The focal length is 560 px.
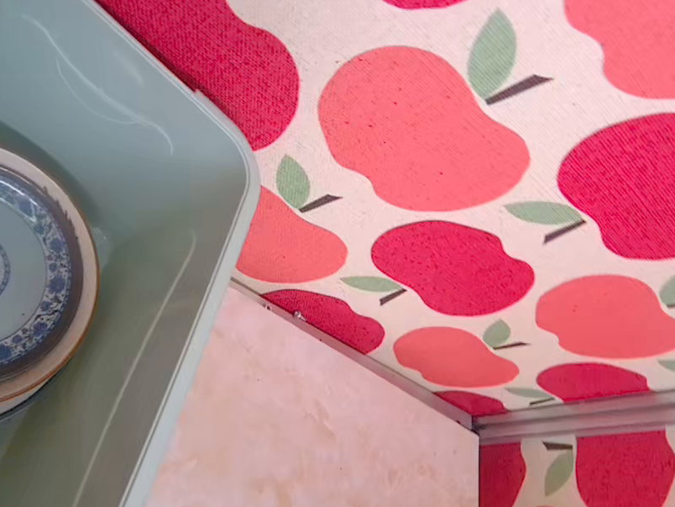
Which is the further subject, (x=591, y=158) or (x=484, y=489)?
(x=484, y=489)

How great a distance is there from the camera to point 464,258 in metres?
0.578

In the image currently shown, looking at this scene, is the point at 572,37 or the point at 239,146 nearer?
the point at 572,37

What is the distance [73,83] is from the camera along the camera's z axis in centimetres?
39.3

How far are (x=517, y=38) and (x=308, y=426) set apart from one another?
17.32 inches

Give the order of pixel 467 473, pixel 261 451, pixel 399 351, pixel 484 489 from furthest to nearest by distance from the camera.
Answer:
pixel 484 489 > pixel 467 473 > pixel 399 351 > pixel 261 451

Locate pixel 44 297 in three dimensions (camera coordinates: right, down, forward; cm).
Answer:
(-22.1, 3.0, 41.8)

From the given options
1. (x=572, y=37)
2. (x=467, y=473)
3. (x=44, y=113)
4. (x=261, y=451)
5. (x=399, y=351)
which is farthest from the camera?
(x=467, y=473)

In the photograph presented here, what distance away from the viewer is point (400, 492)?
722 mm

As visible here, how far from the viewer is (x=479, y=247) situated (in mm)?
562

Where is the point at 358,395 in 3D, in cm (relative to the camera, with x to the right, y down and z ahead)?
(2.5, 16.3, 71.3)

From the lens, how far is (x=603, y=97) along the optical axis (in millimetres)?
404

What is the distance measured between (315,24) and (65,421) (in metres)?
0.304

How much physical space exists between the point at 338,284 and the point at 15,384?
34.5 cm

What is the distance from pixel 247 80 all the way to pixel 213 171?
6.9cm

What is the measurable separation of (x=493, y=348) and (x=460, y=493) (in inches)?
8.58

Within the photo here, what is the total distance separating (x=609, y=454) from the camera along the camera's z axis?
0.795 metres

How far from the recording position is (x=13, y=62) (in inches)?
15.28

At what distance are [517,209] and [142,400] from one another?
34.8cm

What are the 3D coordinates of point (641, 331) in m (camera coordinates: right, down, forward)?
(0.339, 0.080, 0.654)

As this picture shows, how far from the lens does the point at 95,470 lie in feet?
1.053

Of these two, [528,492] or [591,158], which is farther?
[528,492]

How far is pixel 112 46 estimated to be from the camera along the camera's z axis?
365mm
